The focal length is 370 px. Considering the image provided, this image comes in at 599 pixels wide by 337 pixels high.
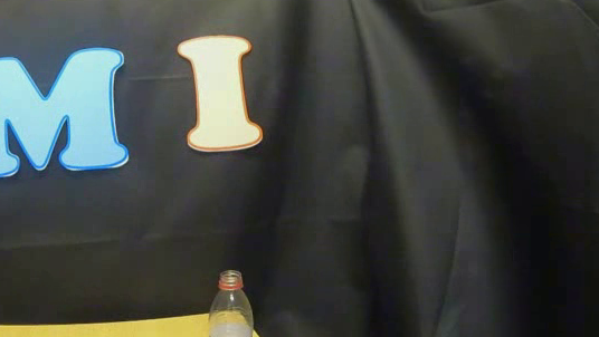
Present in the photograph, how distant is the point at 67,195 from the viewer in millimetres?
629

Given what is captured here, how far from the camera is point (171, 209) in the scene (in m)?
0.71

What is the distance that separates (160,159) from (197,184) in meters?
0.10

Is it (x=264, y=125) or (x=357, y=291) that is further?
(x=264, y=125)

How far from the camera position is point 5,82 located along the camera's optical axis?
0.57 m

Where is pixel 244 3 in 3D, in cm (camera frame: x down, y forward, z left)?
(-48.2, 83.0, 10.2)

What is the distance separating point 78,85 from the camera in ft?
2.14

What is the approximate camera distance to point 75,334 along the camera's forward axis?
0.52 metres

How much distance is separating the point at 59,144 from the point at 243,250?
1.599ft

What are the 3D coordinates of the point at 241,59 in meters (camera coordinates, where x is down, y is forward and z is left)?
(-0.291, 0.803, 0.118)

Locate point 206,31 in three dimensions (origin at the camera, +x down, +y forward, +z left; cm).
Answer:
(-37.6, 78.2, 19.4)

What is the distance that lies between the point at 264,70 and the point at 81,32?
441 millimetres

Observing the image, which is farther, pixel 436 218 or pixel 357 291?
pixel 357 291

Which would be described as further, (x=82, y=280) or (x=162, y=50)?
(x=162, y=50)

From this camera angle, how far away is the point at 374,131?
0.75 meters

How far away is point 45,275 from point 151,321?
0.27 meters

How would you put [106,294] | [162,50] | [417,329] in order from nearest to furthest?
[417,329] → [106,294] → [162,50]

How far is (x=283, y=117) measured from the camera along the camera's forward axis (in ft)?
2.71

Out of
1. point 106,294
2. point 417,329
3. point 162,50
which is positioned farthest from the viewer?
point 162,50

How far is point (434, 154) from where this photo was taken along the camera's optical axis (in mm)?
668

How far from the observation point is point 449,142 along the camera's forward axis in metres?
0.65

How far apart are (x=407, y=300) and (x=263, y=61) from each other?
659 millimetres

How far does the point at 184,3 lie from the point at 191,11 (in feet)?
0.10
